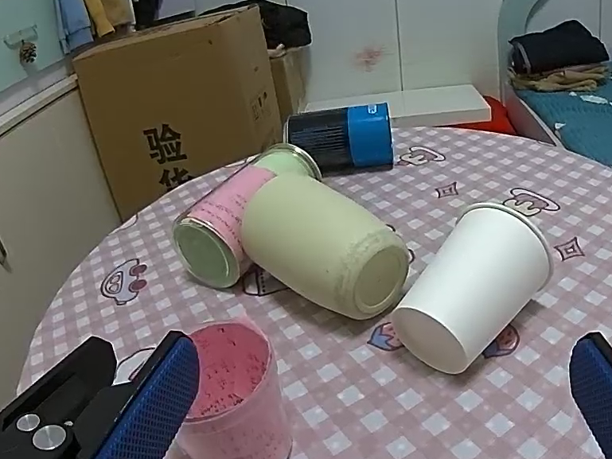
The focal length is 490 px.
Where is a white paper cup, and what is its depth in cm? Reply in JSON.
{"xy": [493, 262], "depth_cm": 27.3}
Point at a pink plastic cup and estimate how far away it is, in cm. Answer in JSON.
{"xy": [237, 434], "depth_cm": 19.5}
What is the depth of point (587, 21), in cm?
167.5
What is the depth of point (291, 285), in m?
0.327
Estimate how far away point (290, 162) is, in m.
0.424
